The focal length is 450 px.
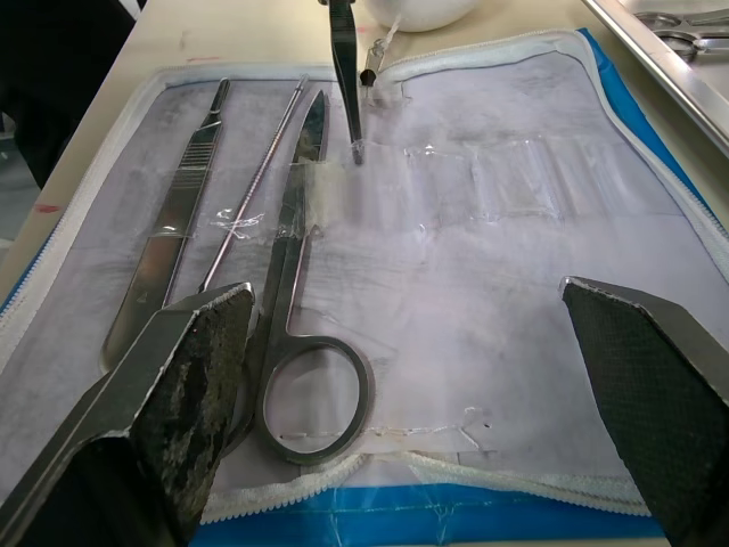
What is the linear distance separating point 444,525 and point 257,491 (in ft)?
0.112

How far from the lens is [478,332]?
0.333ft

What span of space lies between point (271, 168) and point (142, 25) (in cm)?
18.5

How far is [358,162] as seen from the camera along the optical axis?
5.59 inches

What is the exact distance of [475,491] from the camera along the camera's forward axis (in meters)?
0.080

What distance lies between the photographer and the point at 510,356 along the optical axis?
9.7 centimetres

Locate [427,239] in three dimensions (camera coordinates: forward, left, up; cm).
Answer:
(12.0, -1.7, 0.8)

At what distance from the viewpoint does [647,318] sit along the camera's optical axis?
0.070 m

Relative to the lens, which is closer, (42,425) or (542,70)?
(42,425)

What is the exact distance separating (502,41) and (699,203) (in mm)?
99

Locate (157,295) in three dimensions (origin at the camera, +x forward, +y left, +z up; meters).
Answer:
(0.113, 0.053, -0.007)

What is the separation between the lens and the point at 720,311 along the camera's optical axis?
97 mm

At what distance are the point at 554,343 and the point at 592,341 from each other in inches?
0.47

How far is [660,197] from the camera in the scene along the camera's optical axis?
0.396ft

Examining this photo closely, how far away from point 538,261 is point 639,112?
3.17 inches

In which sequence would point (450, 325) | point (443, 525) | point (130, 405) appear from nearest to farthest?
point (130, 405), point (443, 525), point (450, 325)

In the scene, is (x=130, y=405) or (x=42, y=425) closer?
(x=130, y=405)

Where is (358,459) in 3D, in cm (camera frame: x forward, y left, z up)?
(8.4, 0.1, -3.6)

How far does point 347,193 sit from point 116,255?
0.068m

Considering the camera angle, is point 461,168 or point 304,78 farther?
point 304,78

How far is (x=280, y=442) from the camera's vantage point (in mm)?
88

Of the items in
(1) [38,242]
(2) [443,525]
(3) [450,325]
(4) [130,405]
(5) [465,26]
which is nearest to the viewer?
(4) [130,405]

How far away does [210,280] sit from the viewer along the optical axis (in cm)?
11.7
